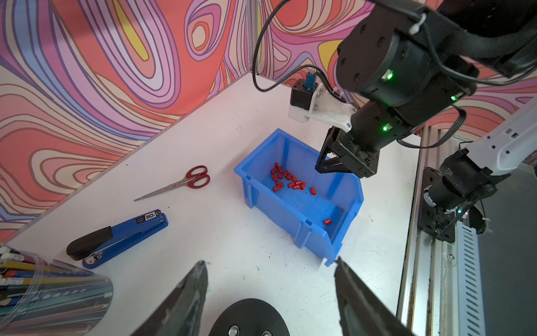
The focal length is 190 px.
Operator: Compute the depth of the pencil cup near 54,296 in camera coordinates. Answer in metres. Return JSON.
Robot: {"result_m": 0.244}
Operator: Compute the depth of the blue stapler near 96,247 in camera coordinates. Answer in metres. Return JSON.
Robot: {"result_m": 0.340}
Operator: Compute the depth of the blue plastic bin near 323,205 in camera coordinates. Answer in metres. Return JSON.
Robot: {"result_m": 0.453}
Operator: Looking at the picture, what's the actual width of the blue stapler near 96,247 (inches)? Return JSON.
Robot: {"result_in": 2.2}
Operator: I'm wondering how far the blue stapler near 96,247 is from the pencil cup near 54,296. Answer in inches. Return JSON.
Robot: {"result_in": 4.1}
